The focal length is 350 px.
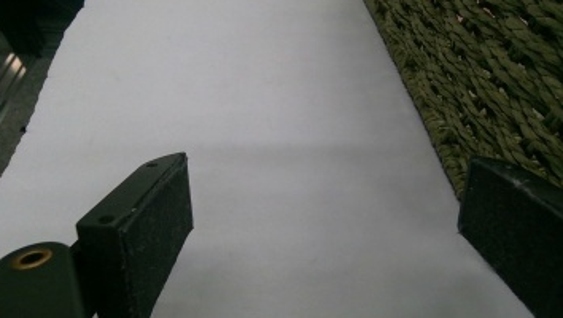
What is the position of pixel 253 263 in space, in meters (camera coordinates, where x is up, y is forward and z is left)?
(-0.041, 0.134, 0.011)

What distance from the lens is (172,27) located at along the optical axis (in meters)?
0.234

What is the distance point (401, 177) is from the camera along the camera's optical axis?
0.534 feet

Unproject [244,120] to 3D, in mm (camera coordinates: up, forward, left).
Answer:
(20, 183, 19)

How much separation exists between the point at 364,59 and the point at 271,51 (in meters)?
0.060

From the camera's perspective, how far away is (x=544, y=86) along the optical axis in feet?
0.337

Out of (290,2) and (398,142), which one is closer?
(398,142)

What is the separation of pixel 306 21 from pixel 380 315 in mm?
198

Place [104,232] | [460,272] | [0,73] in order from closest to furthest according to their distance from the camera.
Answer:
[104,232]
[460,272]
[0,73]

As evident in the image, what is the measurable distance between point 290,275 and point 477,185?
0.243ft

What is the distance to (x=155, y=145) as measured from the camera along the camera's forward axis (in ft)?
0.556

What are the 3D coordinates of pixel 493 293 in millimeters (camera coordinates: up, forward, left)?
(-52, 129, -82)

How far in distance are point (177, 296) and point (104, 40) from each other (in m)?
0.173

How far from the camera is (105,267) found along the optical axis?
63mm

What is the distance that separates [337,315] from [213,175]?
3.15 inches

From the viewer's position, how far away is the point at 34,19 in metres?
1.203

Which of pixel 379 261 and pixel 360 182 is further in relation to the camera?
pixel 360 182

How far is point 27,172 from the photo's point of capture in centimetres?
15.7

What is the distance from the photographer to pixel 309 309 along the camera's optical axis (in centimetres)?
12.4

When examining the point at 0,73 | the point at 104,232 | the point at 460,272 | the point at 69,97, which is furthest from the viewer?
the point at 0,73

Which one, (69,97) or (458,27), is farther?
(69,97)

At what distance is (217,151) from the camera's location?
16.9 cm

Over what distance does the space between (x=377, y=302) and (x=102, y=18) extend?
24.2 centimetres
